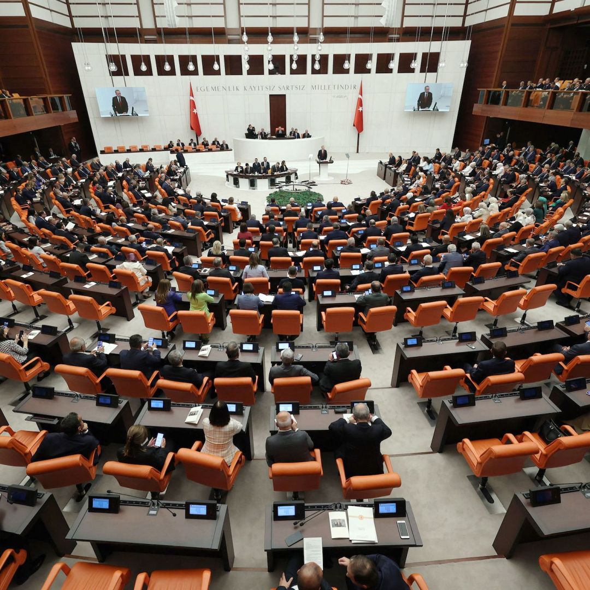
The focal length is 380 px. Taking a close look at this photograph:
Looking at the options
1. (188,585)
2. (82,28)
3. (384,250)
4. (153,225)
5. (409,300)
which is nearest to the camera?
(188,585)

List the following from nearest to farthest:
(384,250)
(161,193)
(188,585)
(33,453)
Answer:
(188,585) → (33,453) → (384,250) → (161,193)

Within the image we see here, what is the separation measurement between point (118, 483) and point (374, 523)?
2778mm

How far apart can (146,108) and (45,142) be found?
5492mm

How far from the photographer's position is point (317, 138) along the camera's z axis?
20625mm

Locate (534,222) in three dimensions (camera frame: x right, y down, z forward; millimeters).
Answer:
(6484, -1959, 10328)

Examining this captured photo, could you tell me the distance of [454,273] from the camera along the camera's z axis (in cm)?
759

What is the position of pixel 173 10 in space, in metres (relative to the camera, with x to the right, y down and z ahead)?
(-5.29, -12.45, 16.67)

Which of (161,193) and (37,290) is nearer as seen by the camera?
(37,290)

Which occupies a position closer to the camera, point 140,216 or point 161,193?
point 140,216

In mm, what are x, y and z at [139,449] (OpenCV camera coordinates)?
(-1507, 1496, 3699)

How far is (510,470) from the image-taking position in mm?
3957

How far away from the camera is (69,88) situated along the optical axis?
68.2 ft

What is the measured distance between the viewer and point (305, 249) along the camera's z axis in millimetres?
9492

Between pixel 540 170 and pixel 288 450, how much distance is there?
626 inches

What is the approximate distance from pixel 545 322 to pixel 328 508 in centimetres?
447

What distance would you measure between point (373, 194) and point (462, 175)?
5691 mm

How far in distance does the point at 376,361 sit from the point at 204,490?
10.9 ft

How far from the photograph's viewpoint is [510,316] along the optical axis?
7.46 m

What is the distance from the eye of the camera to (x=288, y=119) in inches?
896

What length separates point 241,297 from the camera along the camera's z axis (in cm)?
656

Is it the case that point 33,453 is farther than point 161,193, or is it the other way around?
point 161,193

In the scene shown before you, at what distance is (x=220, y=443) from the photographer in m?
3.85
